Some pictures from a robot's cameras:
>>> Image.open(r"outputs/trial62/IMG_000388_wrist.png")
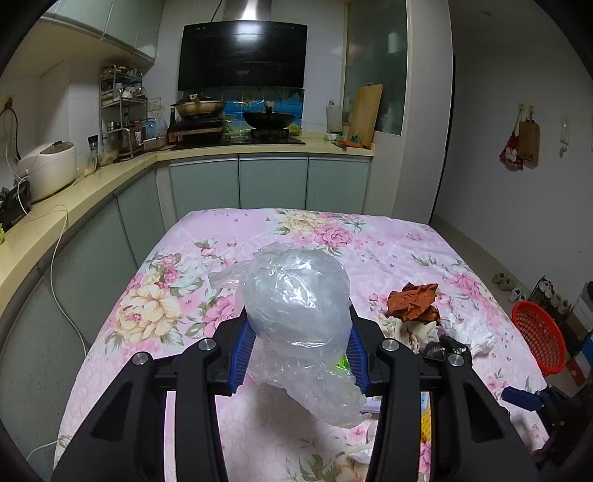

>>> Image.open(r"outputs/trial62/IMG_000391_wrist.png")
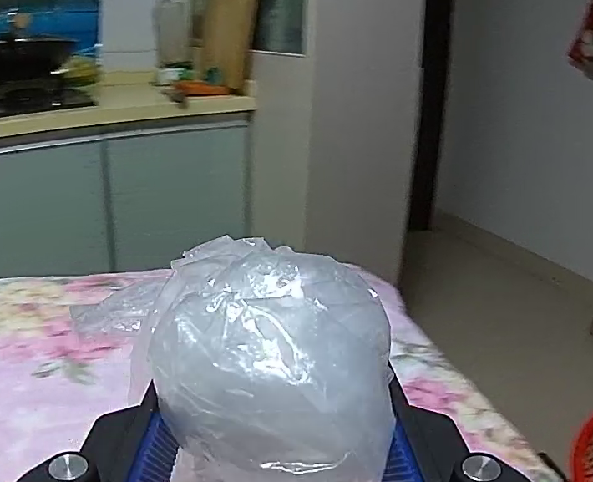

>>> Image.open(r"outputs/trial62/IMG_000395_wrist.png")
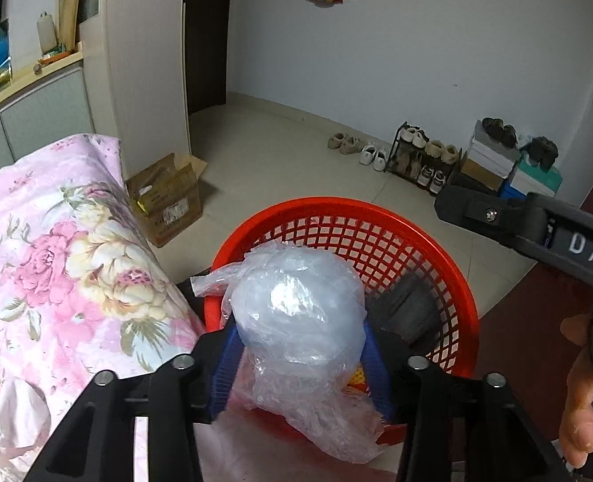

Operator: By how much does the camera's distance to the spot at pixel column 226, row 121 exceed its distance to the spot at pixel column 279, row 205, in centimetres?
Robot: 162.4 centimeters
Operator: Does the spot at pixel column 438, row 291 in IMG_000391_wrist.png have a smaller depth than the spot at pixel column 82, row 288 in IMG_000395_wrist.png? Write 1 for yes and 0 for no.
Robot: 0
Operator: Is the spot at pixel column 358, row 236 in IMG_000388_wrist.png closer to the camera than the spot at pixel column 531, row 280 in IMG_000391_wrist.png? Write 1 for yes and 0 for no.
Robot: 1
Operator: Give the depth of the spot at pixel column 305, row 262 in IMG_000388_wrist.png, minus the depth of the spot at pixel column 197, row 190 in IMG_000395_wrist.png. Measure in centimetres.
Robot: -95.0 centimeters
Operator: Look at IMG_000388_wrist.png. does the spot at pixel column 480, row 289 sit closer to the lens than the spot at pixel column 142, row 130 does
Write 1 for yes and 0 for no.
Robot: 1
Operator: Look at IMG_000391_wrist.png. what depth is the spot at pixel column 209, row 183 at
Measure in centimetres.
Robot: 131.6 centimeters
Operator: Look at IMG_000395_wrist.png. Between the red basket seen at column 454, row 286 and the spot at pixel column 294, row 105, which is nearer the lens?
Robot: The red basket seen at column 454, row 286
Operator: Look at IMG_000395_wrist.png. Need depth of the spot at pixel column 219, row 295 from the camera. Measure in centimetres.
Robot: 16.5 centimeters
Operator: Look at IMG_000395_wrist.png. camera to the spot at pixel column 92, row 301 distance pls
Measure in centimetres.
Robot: 13.0 centimeters
